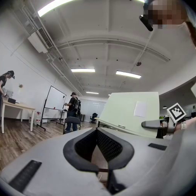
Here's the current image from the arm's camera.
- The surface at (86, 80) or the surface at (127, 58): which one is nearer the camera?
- The surface at (127, 58)
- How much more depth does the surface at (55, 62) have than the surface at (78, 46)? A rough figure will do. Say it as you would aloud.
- Thirty-eight centimetres
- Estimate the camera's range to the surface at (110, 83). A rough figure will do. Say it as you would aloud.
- Five hundred centimetres
